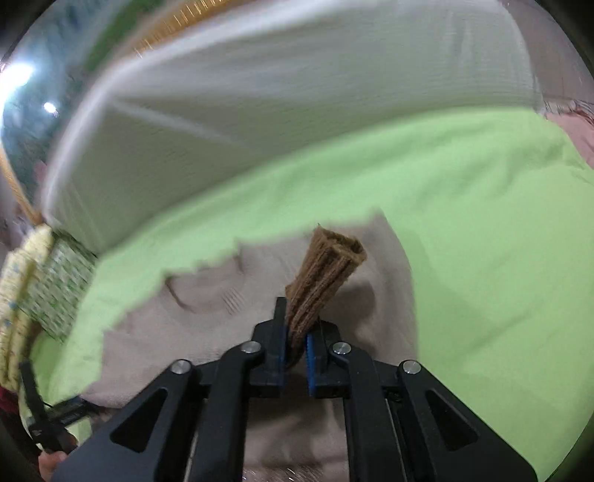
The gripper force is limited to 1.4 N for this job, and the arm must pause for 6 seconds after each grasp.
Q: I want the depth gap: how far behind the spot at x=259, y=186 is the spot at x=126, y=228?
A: About 86 mm.
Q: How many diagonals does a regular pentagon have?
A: Five diagonals.
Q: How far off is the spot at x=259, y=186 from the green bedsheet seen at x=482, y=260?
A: It's about 322 mm.
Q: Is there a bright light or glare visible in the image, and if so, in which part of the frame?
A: Yes, at the upper left.
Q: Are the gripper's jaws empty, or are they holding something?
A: The jaws are holding a piece of brown ribbed fabric.
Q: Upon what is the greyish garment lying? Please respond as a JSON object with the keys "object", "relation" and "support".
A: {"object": "greyish garment", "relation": "on", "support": "green sheet"}
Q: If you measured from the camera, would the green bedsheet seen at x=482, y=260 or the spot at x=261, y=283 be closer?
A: The green bedsheet seen at x=482, y=260, by the look of it.
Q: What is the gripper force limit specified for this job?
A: The gripper force is limited to 1.4 N.
